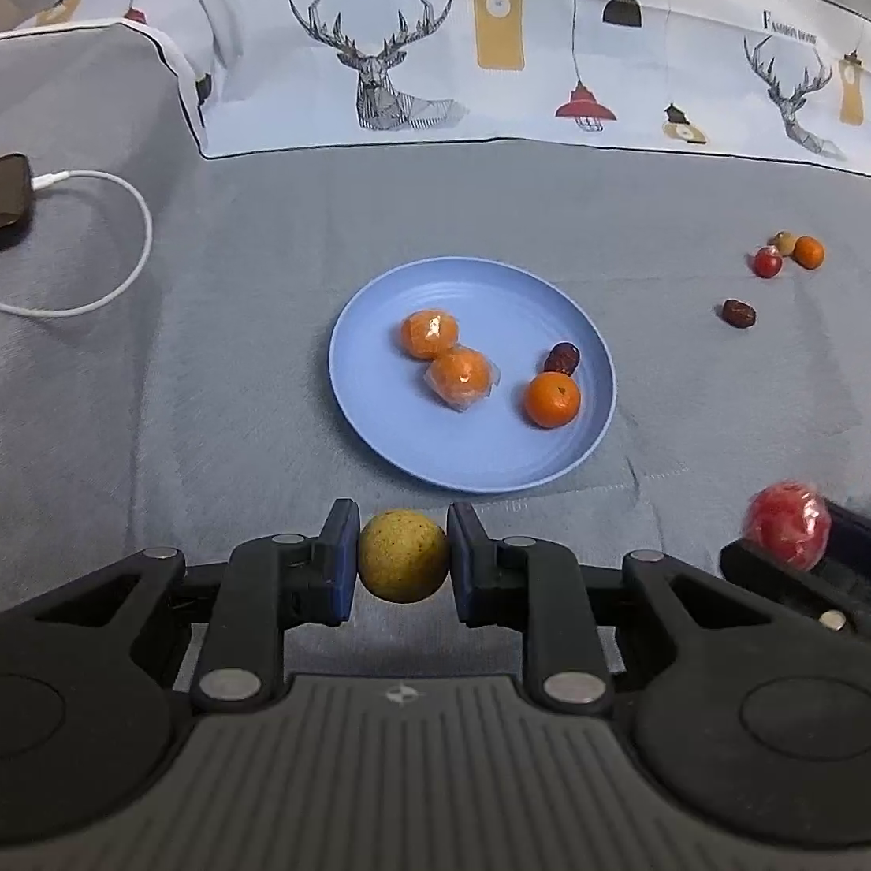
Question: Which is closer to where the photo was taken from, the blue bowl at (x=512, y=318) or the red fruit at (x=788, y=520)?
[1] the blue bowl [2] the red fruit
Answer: [2] the red fruit

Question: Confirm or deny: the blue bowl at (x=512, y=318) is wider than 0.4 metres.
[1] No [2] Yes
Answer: [1] No

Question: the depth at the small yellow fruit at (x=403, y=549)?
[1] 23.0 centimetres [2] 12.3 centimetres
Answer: [2] 12.3 centimetres

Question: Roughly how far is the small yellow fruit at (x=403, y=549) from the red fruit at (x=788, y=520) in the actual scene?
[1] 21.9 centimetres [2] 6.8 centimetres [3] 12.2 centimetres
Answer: [3] 12.2 centimetres

